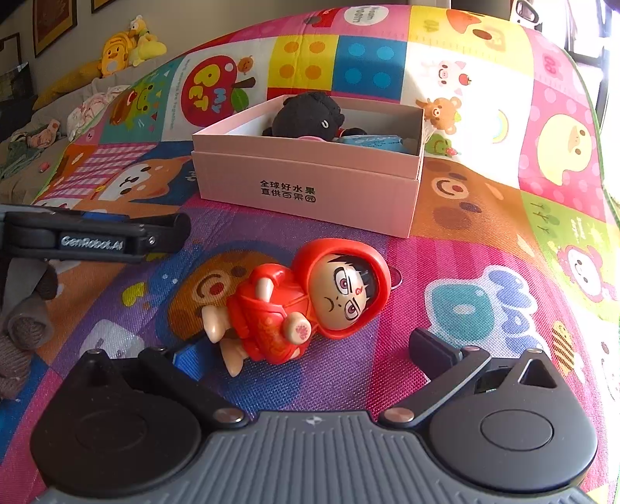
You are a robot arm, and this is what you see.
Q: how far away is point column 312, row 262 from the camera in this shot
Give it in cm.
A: 11.6 centimeters.
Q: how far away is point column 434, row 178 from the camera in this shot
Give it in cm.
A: 29.8 centimeters.
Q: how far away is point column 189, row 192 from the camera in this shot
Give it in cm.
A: 28.7 centimeters.
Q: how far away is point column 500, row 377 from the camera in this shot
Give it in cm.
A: 7.3 centimeters.
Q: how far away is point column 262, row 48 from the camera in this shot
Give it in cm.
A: 36.1 centimeters.
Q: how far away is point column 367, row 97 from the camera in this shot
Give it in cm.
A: 35.6 centimeters.
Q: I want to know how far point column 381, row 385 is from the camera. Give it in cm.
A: 13.2 centimeters.
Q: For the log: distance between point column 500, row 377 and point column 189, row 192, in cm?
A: 31.1 centimeters.
